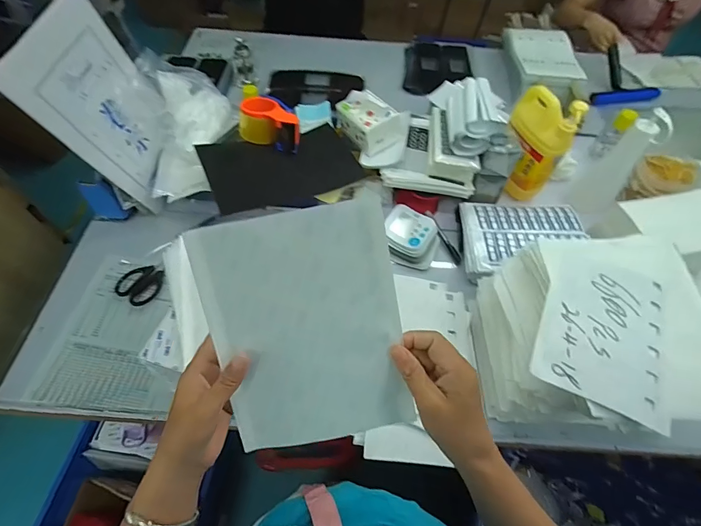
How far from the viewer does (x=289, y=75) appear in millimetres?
1007

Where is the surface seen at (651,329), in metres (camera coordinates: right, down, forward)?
(0.422, 0.093, 0.518)

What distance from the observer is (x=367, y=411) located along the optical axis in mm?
366

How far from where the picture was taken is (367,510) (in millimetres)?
428

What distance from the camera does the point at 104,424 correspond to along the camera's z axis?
1033 millimetres

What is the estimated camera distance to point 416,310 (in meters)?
0.666

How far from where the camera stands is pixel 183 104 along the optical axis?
31.61 inches

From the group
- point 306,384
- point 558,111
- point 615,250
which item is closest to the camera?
point 306,384

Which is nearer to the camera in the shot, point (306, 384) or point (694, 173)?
point (306, 384)

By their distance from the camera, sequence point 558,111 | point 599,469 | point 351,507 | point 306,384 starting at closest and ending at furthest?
point 306,384, point 351,507, point 558,111, point 599,469

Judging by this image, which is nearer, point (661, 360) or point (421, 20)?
point (661, 360)

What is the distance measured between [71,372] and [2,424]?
1202 mm

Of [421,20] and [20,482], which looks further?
[421,20]

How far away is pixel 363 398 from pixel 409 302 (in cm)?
33.3

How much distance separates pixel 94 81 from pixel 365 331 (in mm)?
686

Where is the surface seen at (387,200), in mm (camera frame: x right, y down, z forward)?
(85, -143, 846)

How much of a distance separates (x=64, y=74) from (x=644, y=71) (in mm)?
1565

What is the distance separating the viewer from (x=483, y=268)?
2.327 feet

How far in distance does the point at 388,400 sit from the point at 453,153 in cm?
53.2

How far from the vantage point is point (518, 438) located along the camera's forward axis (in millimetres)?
602

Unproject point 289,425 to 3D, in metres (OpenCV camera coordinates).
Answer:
(-0.061, 0.162, 0.367)

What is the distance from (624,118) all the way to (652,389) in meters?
0.696

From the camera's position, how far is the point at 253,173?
2.538 ft
